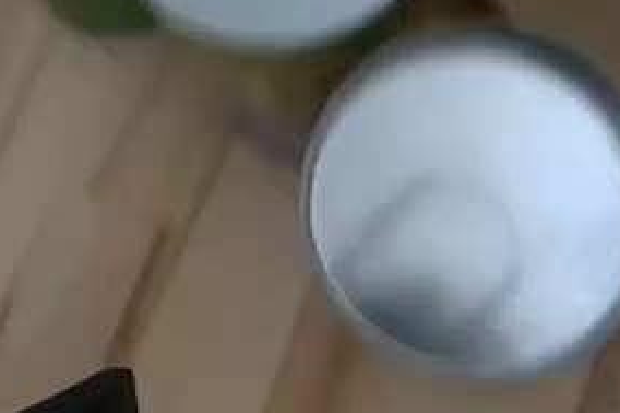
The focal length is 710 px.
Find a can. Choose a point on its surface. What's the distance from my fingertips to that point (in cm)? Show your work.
Where the fingertips would meet: pixel (397, 412), depth ~ 11.0 cm
Can: pixel (485, 173), depth ~ 12.9 cm
Ahead = object depth - fingertip depth = 12.9 - 11.0 = 1.9 cm
Right of the fingertips ~ 1.8 cm
Down from the fingertips ~ -4.0 cm
Total distance = sqrt(ahead**2 + right**2 + down**2) = sqrt(1.9**2 + 1.8**2 + (-4.0)**2) = 4.8 cm
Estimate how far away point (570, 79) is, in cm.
12.9
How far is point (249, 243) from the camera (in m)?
0.223
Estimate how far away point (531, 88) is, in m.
0.129
